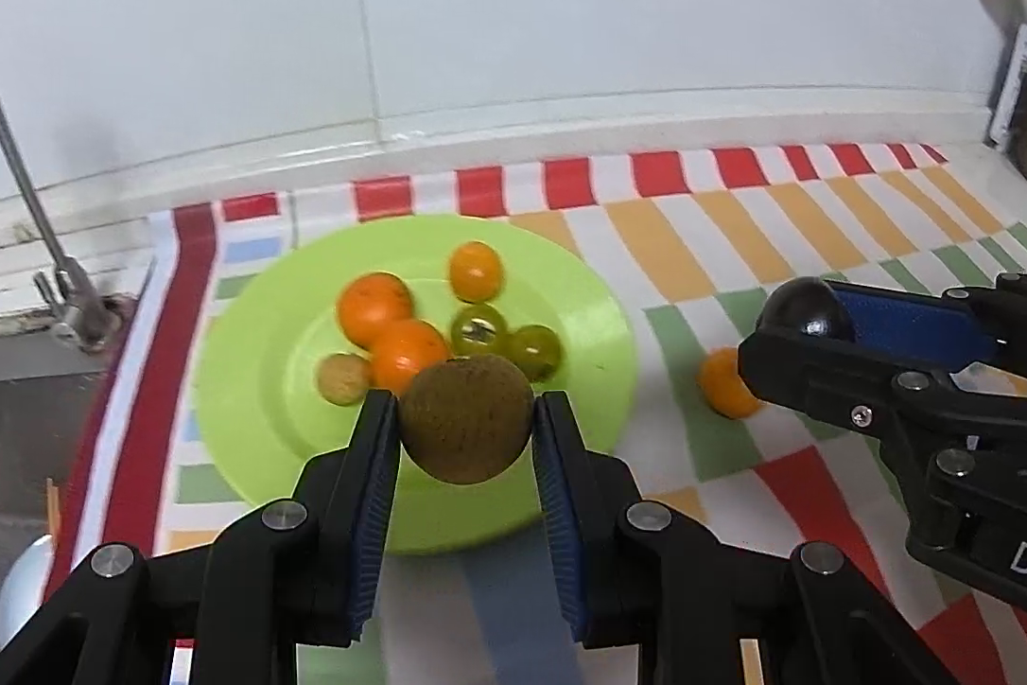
If the image were rotated by four quarter turns, would the green plate at (264, 418) sit on the left or right?

left

Suppose the image were accidentally flipped top-to-bottom. On which side of centre would the green plate at (264, 418) then be, right or left?

left

